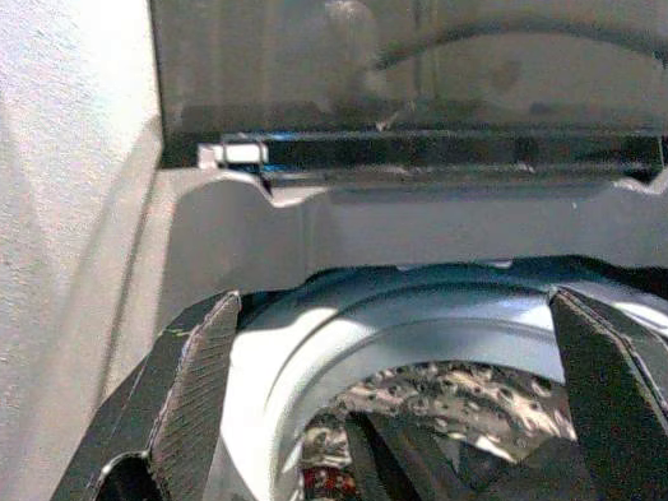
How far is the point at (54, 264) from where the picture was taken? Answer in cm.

about 49.4 cm

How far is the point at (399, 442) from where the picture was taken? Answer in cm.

about 41.5 cm

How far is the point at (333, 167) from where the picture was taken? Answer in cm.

about 35.0 cm

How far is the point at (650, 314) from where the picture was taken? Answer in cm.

about 44.5 cm

